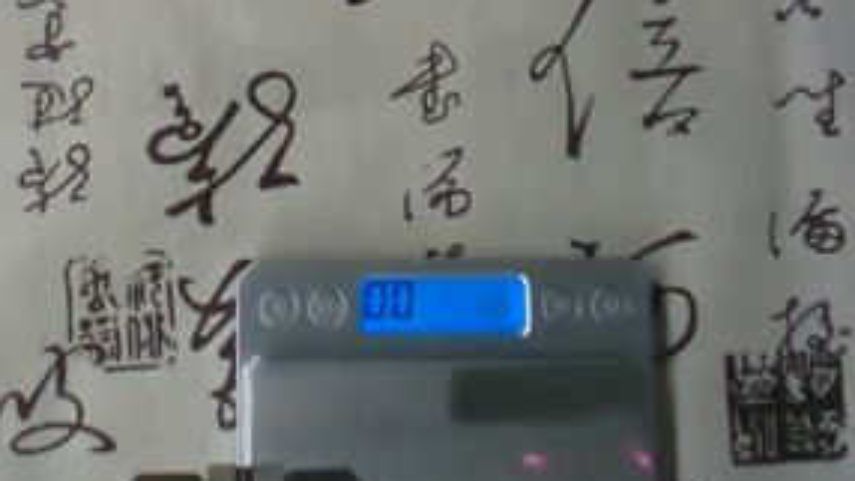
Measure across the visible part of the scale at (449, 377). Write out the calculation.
Physical span ~ 10.1 cm
Opposite edges: (243, 409), (653, 409)
Span in the image = 653 - 243 = 410 px
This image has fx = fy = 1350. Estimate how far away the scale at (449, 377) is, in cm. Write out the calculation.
Distance = focal length * physical span / span in the image = 1350 * 10.1 / 410 = 33.3 cm
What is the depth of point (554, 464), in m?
0.33
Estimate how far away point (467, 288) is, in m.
0.34
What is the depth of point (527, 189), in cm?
34.7
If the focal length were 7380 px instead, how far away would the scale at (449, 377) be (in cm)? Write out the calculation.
Distance = focal length * physical span / span in the image = 7380 * 10.1 / 410 = 181.8 cm
